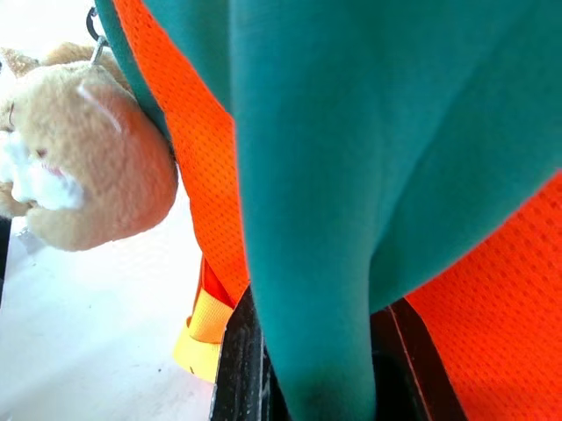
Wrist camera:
1. Please tell me the depth of point (440,250) as seen from the camera. Use inches.
2.6
2. How much distance separates the camera from point (469,249)? Use inches.
2.7
3. whats closer to the camera point (160,201) or point (407,349)
point (407,349)
4. Range to point (451,204)? Use inches.
2.5
5. What's the range from the camera to point (526,346)? Use inches.
3.4
